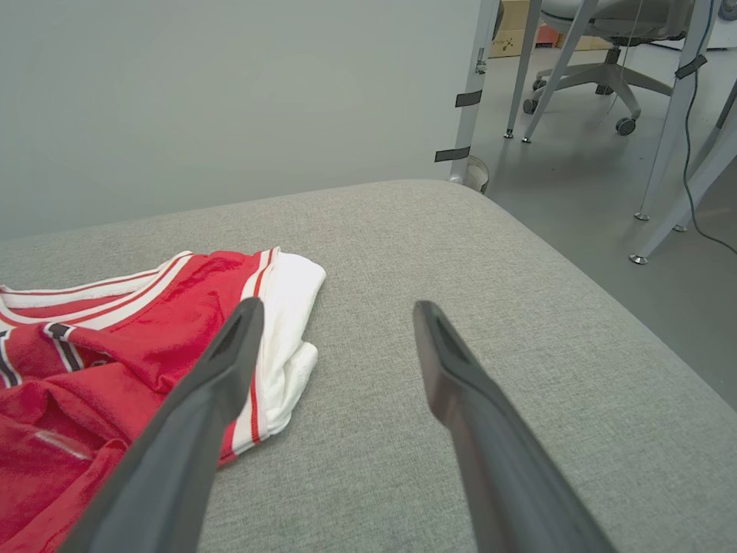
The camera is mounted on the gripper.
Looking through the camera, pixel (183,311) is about 0.24 m away.
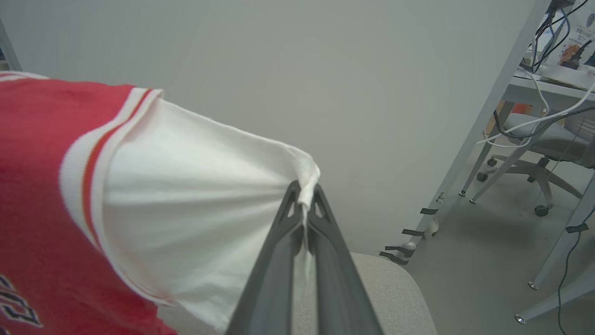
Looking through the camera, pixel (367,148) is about 0.57 m away.
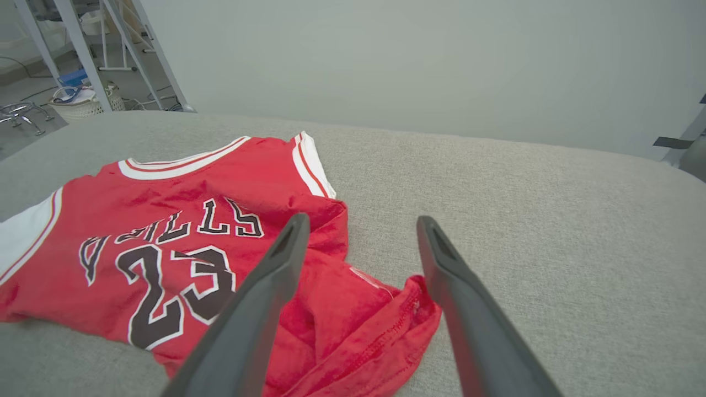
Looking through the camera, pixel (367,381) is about 0.15 m away.
